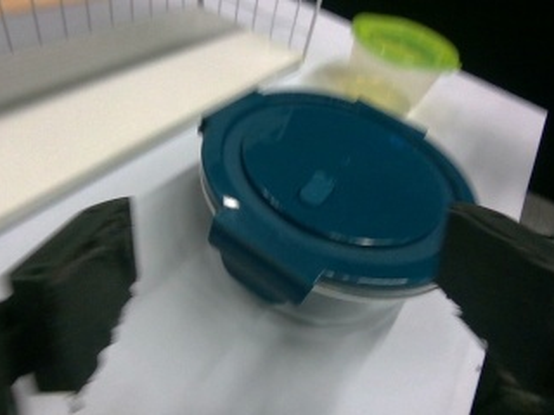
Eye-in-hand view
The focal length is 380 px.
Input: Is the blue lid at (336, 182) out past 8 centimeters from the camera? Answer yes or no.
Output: yes
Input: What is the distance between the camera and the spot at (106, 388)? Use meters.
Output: 0.159 meters
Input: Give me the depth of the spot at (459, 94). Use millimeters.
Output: 456 millimeters
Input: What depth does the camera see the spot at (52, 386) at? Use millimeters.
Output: 63 millimeters
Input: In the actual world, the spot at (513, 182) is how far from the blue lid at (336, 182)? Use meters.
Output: 0.247 meters
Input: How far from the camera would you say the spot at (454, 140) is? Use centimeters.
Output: 37.9 centimeters
